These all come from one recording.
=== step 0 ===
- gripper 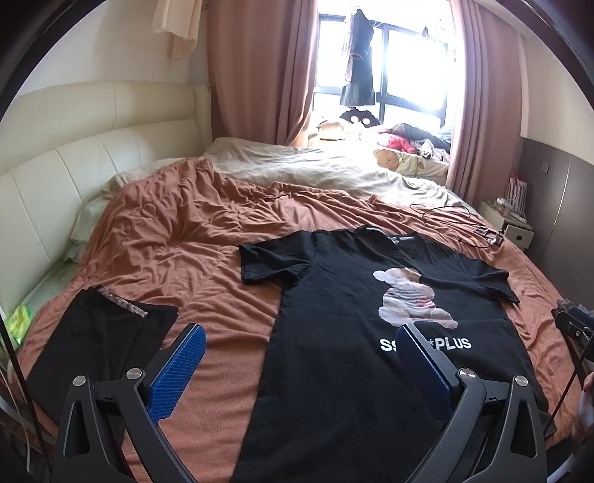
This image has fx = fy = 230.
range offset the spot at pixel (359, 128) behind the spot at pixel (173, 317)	140.5 centimetres
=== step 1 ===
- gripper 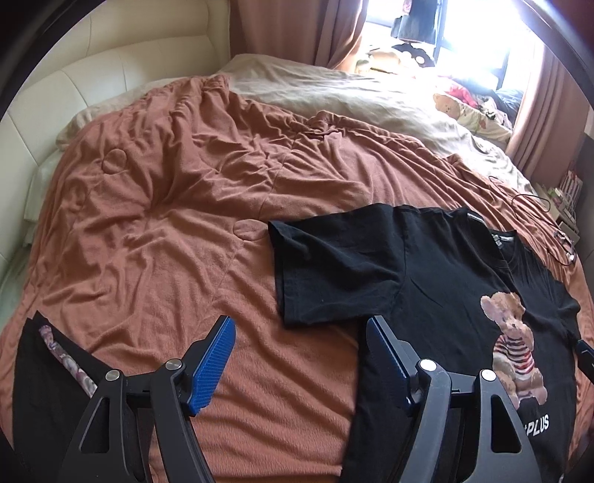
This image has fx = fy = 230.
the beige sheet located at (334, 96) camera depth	58.8 centimetres
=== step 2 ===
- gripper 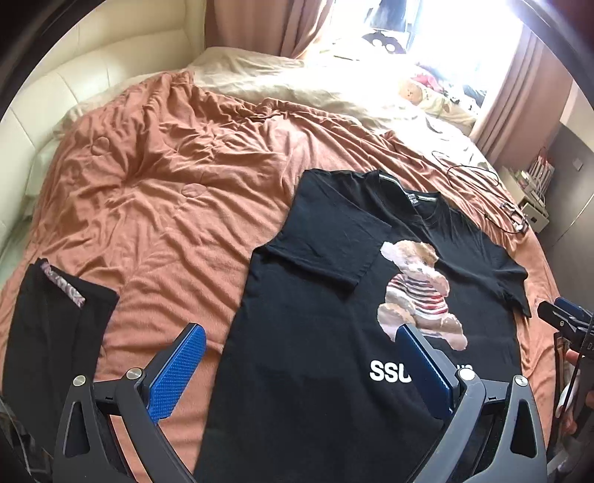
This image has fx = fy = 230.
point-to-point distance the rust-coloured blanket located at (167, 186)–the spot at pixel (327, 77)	80.7 centimetres
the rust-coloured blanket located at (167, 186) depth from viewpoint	42.8 centimetres
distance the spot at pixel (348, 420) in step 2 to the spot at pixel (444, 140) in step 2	113.1 centimetres
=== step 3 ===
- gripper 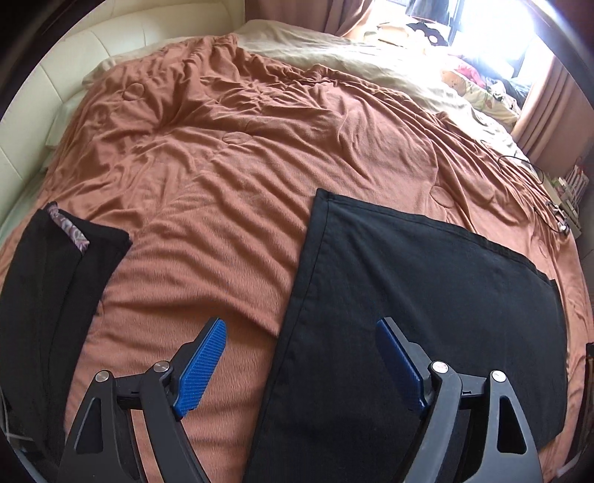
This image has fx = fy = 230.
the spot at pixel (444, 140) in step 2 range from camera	81.0 centimetres
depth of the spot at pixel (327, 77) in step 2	75.5 centimetres
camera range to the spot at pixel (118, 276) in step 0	45.4 centimetres
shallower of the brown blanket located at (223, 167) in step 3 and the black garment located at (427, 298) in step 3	the black garment
